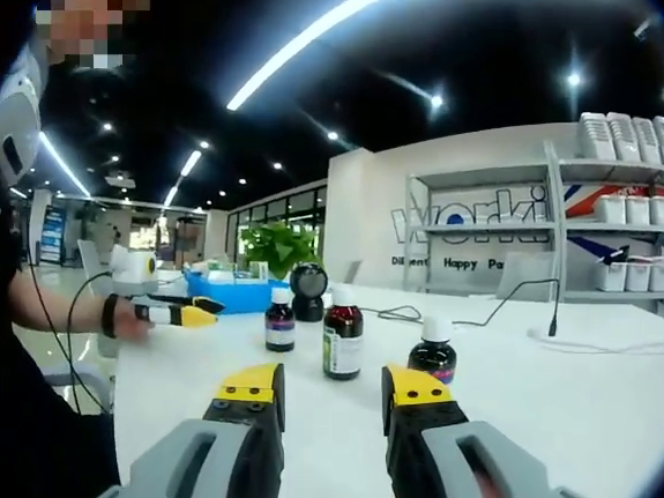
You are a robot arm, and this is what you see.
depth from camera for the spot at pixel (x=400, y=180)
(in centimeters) 310.0 cm
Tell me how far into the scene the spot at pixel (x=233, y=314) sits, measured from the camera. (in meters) 0.555 m
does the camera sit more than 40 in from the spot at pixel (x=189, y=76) Yes
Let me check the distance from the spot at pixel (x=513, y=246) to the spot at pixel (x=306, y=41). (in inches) 106.7 in
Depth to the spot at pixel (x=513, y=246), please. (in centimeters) 202.5 cm
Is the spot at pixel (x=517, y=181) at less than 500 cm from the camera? Yes
